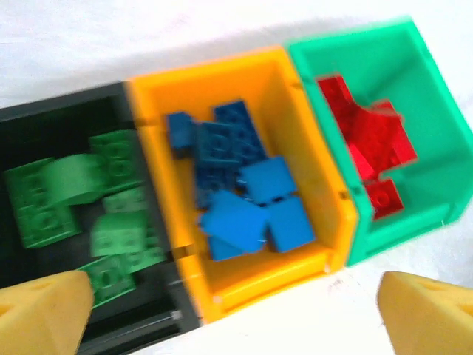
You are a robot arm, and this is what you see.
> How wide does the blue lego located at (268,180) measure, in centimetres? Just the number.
3.9
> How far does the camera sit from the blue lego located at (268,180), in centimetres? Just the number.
24.1
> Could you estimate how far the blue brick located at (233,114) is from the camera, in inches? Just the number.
9.9
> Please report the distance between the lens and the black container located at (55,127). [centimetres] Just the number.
20.6
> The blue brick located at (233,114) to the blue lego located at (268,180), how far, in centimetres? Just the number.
6.6
